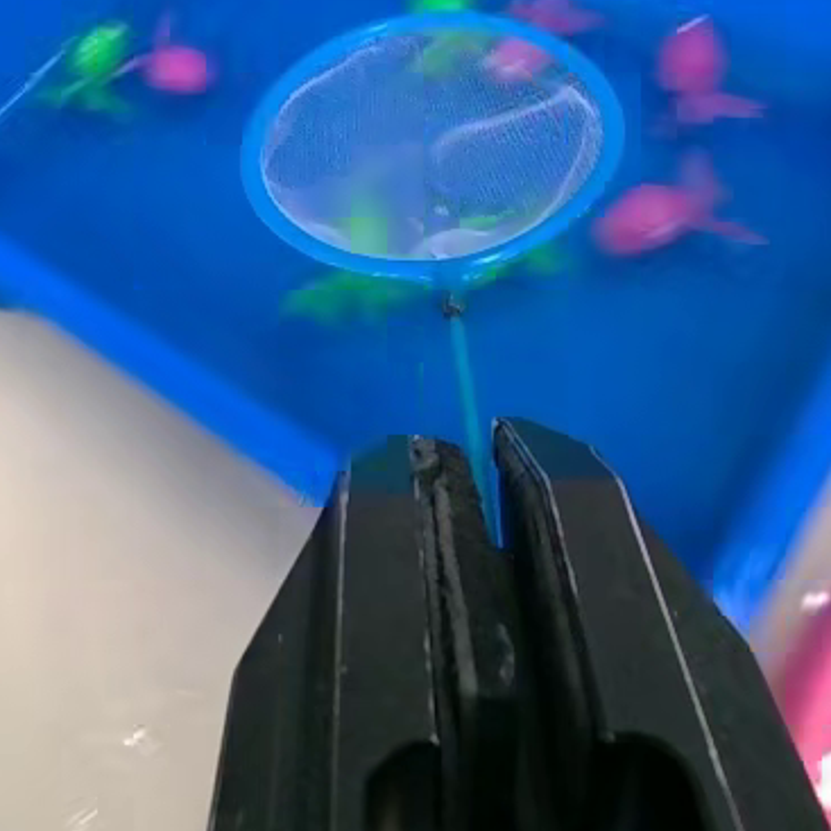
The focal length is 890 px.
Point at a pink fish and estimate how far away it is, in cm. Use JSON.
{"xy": [691, 53], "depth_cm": 25.6}
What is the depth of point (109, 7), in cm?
31.1
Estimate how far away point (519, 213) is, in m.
0.18
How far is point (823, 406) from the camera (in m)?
0.16
